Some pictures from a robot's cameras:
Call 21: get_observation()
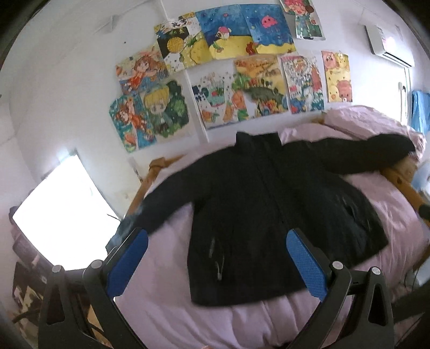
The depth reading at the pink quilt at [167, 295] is 27 centimetres.
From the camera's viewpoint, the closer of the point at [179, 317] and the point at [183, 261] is the point at [179, 317].
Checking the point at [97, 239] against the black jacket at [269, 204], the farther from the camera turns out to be the point at [97, 239].
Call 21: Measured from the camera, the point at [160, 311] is 24 centimetres away.
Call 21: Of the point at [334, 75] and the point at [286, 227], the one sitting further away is the point at [334, 75].
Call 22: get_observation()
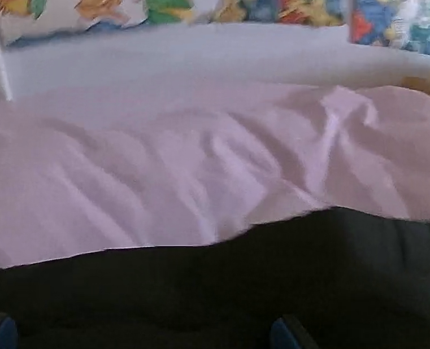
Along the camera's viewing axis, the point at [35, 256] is 22 centimetres out.
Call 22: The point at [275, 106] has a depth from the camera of 43 centimetres.
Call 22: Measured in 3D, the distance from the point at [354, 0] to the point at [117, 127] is 45 centimetres.
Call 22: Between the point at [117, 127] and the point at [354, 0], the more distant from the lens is the point at [354, 0].
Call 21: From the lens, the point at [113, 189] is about 109 centimetres away.
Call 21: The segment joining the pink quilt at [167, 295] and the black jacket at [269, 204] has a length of 35 centimetres.
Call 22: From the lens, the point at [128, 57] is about 45 centimetres away.
